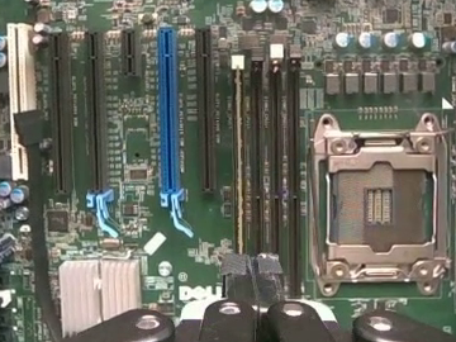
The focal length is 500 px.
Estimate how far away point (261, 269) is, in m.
0.143
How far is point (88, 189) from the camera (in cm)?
28.9
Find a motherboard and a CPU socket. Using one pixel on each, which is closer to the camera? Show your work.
Motherboard: at (237, 103), depth ≈ 25.4 cm
CPU socket: at (378, 205), depth ≈ 28.0 cm
Depths: 25.4 < 28.0
Closer: motherboard
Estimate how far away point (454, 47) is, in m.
0.271
